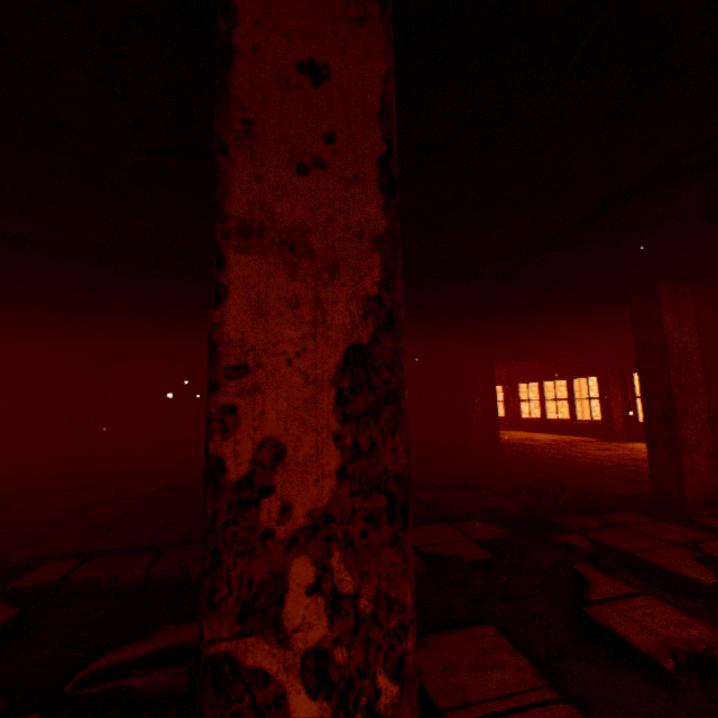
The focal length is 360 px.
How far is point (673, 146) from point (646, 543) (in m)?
3.14

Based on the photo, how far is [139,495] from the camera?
196 inches

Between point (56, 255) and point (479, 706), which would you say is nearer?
point (479, 706)

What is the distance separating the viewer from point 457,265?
13.3 feet

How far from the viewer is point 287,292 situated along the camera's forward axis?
0.73 m

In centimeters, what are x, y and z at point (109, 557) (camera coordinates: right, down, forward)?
(-206, 164, 297)

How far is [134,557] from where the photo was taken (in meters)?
2.95

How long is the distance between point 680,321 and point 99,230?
6589mm

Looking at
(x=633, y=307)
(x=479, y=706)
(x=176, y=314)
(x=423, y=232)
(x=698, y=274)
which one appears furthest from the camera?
(x=176, y=314)

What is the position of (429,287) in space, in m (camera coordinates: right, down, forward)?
(0.90, -0.92, 4.63)

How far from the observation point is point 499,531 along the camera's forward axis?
3416 mm

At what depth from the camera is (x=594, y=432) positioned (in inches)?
448

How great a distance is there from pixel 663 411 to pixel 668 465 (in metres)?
0.66

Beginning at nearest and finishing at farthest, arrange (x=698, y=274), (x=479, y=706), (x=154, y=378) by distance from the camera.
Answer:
(x=479, y=706) → (x=698, y=274) → (x=154, y=378)

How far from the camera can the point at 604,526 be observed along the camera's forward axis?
3.60 m

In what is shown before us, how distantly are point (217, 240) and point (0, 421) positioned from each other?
30.4 feet

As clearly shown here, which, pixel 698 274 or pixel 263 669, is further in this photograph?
pixel 698 274

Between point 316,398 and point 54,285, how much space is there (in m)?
5.05

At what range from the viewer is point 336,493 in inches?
27.5

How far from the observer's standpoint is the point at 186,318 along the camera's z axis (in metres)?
5.88

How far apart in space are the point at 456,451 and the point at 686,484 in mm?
4754

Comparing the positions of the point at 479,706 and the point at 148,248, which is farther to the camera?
the point at 148,248

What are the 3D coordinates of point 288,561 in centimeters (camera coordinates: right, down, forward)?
(-13, 37, 66)
